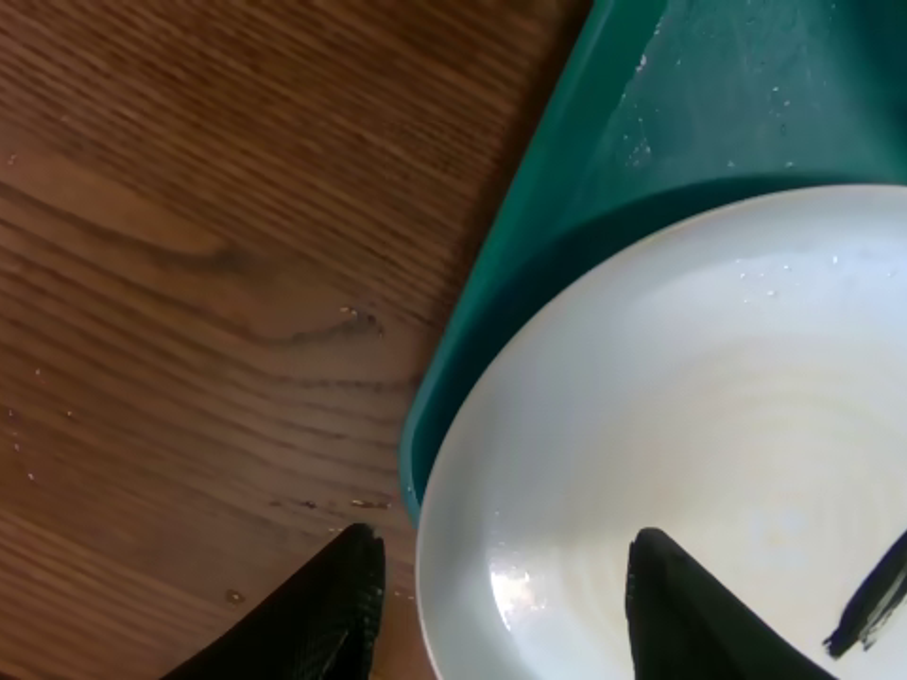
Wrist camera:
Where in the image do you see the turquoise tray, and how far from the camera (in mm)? (x=656, y=131), 140mm
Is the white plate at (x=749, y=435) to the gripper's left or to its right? right
